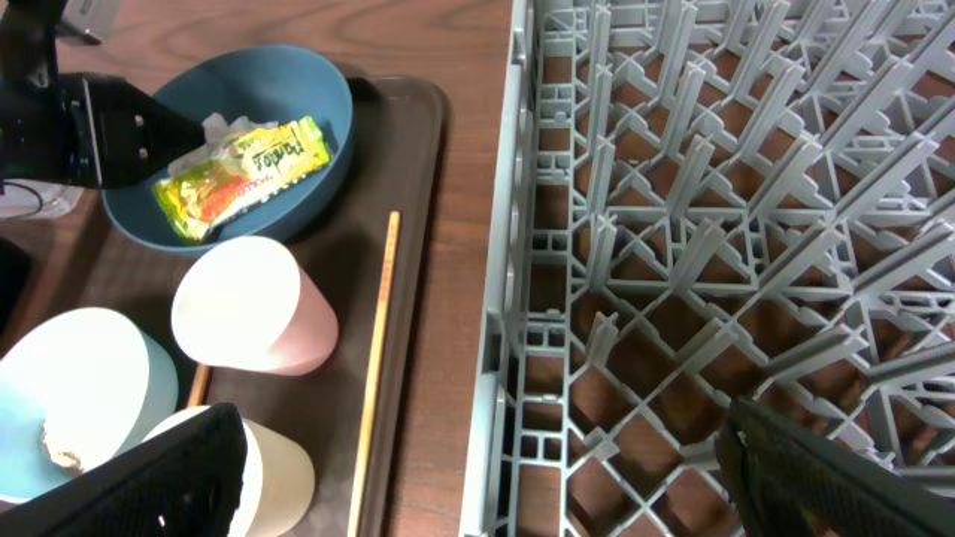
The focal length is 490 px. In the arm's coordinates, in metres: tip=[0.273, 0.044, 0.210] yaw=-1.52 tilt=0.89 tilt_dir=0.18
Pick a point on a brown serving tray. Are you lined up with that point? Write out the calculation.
Brown serving tray: at (121, 276)
Going straight down, the gripper lands at: (531, 483)
Gap right in the picture ≈ -0.327 m
Gap up in the picture ≈ 0.151 m
Picture right, in the arm's axes = (cos(yaw), sin(yaw)) = (cos(-1.52), sin(-1.52)) = (0.051, -0.999)
Picture up, in the arm's axes = (-sin(yaw), cos(yaw)) = (0.999, 0.051)
Move = gap right × picture right + gap up × picture up = -0.327 × (0.051, -0.999) + 0.151 × (0.999, 0.051) = (0.134, 0.334) m
Target = tip + move = (0.273, 0.044) + (0.134, 0.334) = (0.407, 0.378) m
Distance to move = √(0.134² + 0.334²) = 0.360 m
Lined up (within 0.02 m)? 0.360 ≥ 0.02, so no
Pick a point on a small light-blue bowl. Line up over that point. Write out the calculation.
Small light-blue bowl: at (273, 82)
Going straight down, the gripper lands at: (531, 483)
Gap right in the picture ≈ -0.207 m
Gap up in the picture ≈ 0.316 m
Picture right, in the arm's axes = (cos(yaw), sin(yaw)) = (cos(-1.52), sin(-1.52)) = (0.051, -0.999)
Picture up, in the arm's axes = (-sin(yaw), cos(yaw)) = (0.999, 0.051)
Move = gap right × picture right + gap up × picture up = -0.207 × (0.051, -0.999) + 0.316 × (0.999, 0.051) = (0.305, 0.223) m
Target = tip + move = (0.273, 0.044) + (0.305, 0.223) = (0.578, 0.267) m
Distance to move = √(0.305² + 0.223²) = 0.378 m
Lined up to begin with (within 0.02 m)? 0.378 ≥ 0.02, so no
